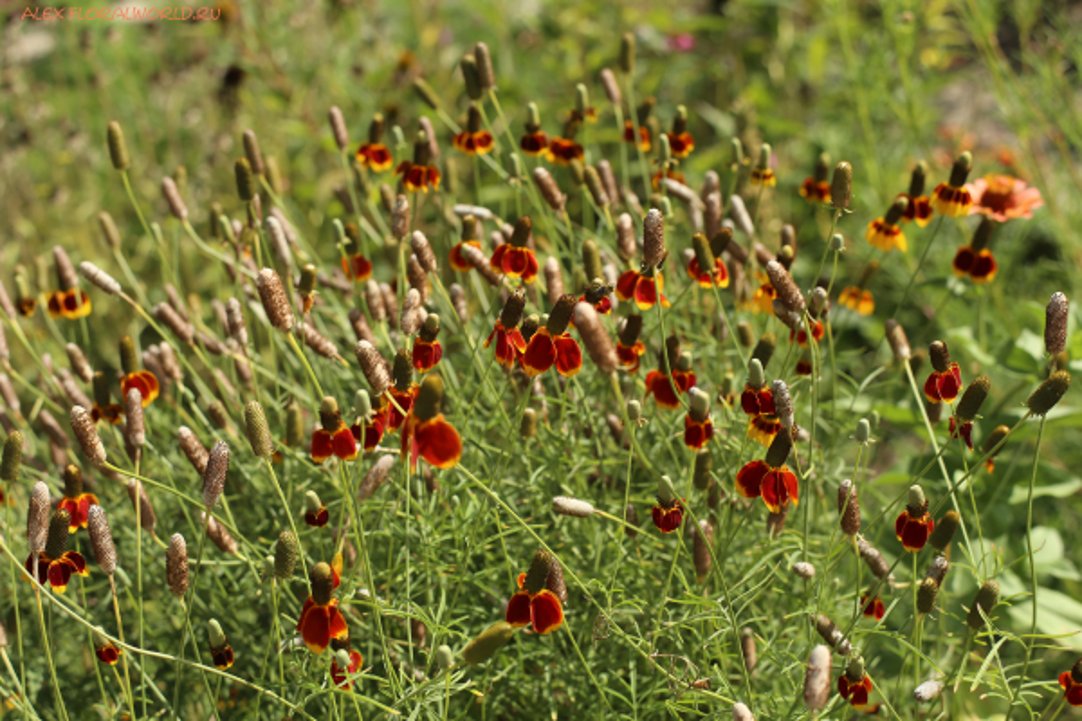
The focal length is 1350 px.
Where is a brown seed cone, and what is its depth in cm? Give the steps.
Position in the image: (101, 539)
Edge pixels: (92, 505), (110, 574)
Span in pixels = sqrt((110 - 92)^2 + (574 - 505)^2) = 71 px
Real span ≈ 3.0 cm
Depth = focal length * real span / span in pixels = 1350 * 3.0 / 71 = 57.0 cm
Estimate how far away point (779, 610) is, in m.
0.728
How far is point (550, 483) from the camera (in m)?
0.710
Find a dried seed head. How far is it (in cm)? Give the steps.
Position in the image: (596, 337)
Edge pixels: (579, 303), (612, 372)
Span in pixels = sqrt((612 - 579)^2 + (372 - 303)^2) = 76 px
Real span ≈ 3.0 cm
Depth = focal length * real span / span in pixels = 1350 * 3.0 / 76 = 53.3 cm
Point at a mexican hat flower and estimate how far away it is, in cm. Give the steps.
Position in the image: (321, 611)
Edge pixels: (320, 653), (323, 563)
Span in pixels = sqrt((323 - 320)^2 + (653 - 563)^2) = 90 px
Real span ≈ 3.7 cm
Depth = focal length * real span / span in pixels = 1350 * 3.7 / 90 = 55.5 cm
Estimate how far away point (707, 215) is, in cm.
75.1
